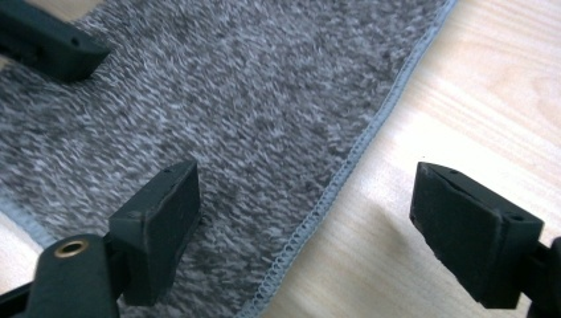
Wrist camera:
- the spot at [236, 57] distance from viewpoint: 0.120 m.
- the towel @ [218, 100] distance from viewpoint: 0.109 m.
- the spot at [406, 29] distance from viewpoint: 0.131 m.
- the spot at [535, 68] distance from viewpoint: 0.141 m.
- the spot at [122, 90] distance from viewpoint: 0.110 m.
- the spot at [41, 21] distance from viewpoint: 0.097 m.
